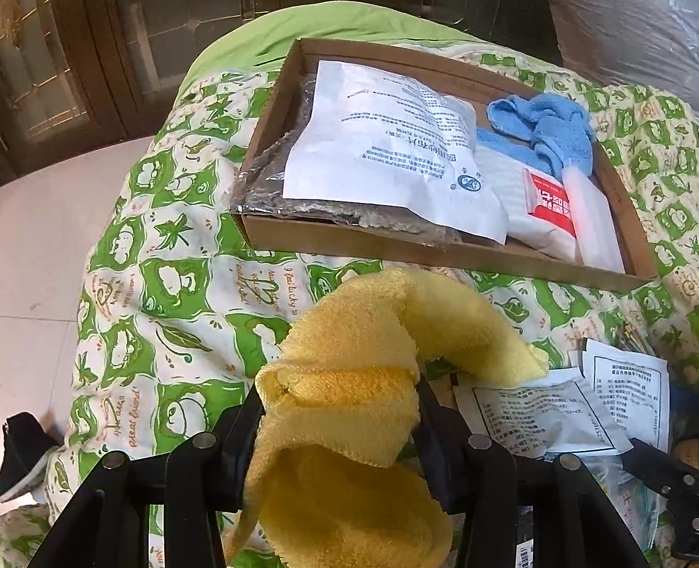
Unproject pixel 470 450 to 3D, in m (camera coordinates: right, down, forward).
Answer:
(0.032, 0.043, 0.071)

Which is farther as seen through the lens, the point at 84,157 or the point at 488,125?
the point at 84,157

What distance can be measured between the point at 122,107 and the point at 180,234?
4.032ft

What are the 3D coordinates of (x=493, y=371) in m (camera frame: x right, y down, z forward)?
(0.072, 0.042, 0.142)

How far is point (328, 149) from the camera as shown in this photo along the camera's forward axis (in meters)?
0.129

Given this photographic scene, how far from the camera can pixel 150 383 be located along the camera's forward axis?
11.9cm

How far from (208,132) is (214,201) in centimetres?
7.9

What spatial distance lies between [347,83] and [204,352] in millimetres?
159

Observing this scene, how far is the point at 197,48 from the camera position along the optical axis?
29.81 inches

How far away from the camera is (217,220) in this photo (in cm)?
17.3

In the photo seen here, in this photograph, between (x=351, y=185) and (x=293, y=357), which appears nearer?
(x=293, y=357)

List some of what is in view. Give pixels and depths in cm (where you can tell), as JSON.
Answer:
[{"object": "bunched yellow towel", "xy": [353, 516], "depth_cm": 7.6}, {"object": "cardboard tray", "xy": [448, 257], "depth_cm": 16.8}, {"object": "large white pouch", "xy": [395, 158], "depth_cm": 13.2}, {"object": "blue towel", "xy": [545, 127], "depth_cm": 21.1}, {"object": "dark shoe", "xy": [23, 454]}, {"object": "red-labelled pack", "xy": [545, 209], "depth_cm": 17.9}]

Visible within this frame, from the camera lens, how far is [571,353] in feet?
0.533

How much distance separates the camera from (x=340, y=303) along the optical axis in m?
0.106

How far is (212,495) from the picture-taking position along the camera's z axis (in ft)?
0.192

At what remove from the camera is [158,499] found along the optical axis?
57mm

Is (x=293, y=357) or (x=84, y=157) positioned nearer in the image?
(x=293, y=357)

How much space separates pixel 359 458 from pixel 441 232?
102 mm
